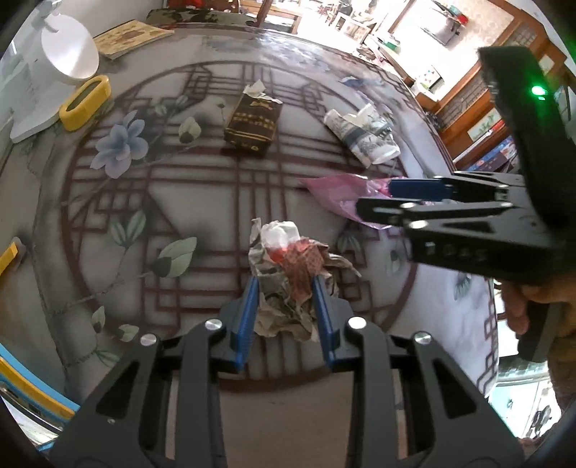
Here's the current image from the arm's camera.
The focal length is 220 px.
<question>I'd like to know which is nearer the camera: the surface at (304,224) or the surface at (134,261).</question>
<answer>the surface at (134,261)</answer>
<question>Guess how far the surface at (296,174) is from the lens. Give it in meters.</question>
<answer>~0.224 m</answer>
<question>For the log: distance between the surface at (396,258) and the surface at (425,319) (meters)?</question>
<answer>~0.086 m</answer>
